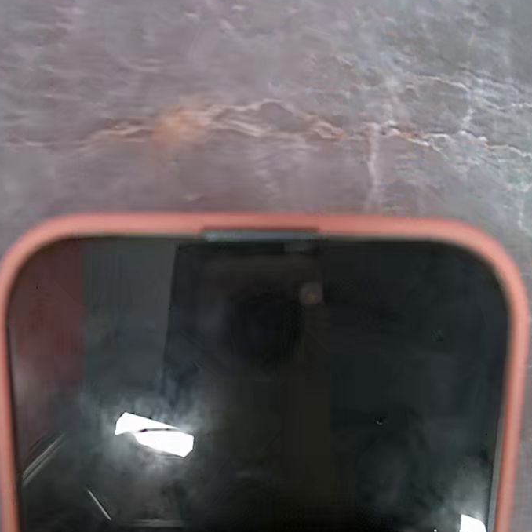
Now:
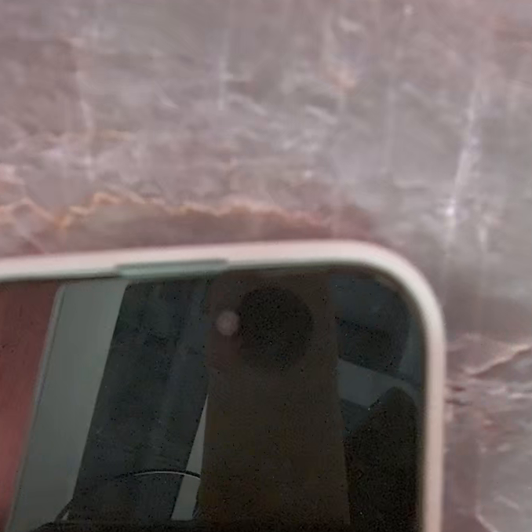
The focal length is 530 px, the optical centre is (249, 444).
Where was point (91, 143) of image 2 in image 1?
out of view
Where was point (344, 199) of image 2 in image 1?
out of view
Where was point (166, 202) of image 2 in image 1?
out of view
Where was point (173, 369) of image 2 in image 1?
out of view
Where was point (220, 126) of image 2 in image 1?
out of view
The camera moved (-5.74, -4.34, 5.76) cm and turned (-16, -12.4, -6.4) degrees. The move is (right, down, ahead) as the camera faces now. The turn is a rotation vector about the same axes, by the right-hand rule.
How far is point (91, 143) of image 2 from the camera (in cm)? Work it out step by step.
Same point in image 1: out of view, so can't triangulate
Estimated depth ≈ 8.0 cm
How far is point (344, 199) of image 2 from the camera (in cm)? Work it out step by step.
Same point in image 1: out of view, so can't triangulate
Estimated depth ≈ 8.1 cm
